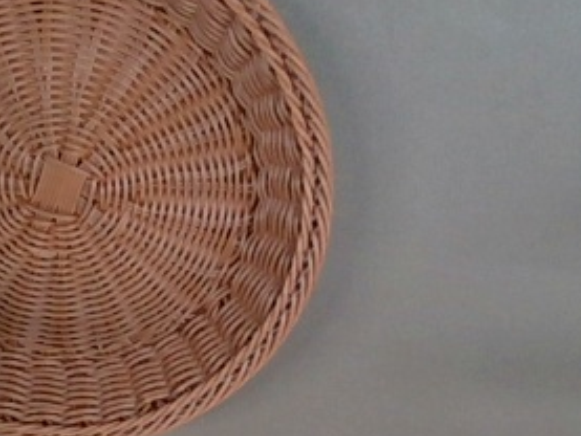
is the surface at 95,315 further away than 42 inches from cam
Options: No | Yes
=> No
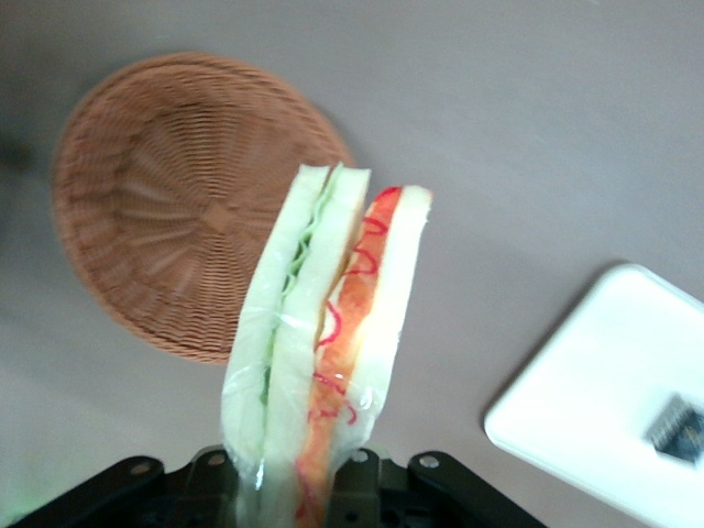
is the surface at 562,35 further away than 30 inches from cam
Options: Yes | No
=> No
